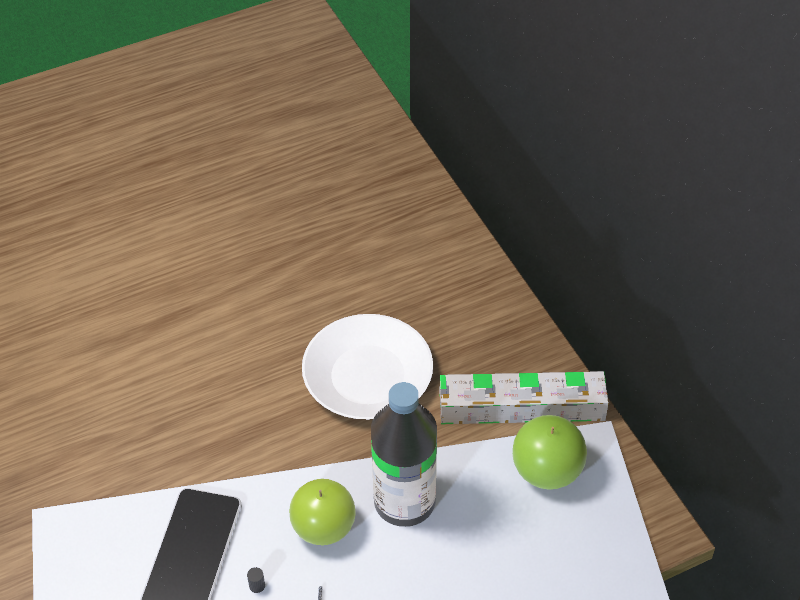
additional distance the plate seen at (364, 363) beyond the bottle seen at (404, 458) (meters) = 0.24
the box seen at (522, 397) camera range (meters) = 1.62
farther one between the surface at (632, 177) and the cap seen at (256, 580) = surface at (632, 177)
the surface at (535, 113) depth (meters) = 1.97
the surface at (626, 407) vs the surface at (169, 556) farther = surface at (626, 407)
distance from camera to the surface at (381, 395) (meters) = 1.66
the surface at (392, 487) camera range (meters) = 1.49
